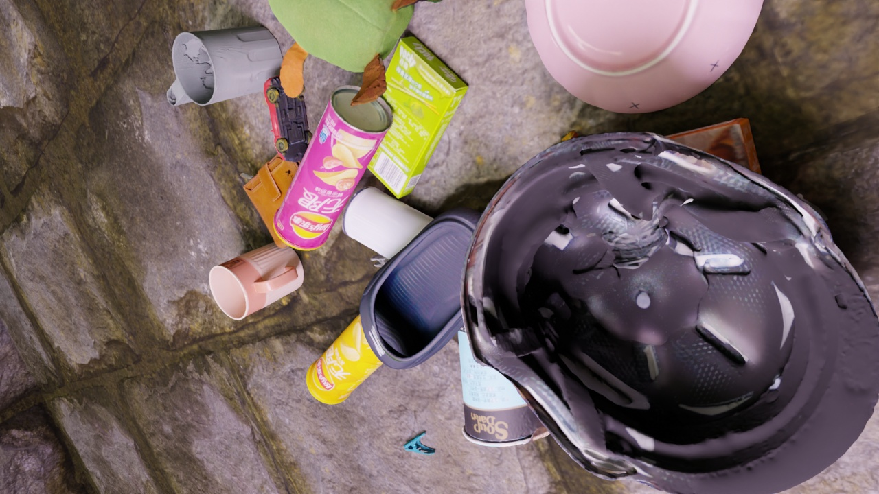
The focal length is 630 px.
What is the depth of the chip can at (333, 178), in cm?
71.5
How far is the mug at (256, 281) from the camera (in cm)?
89.3
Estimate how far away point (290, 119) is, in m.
0.767
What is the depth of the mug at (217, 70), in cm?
78.3
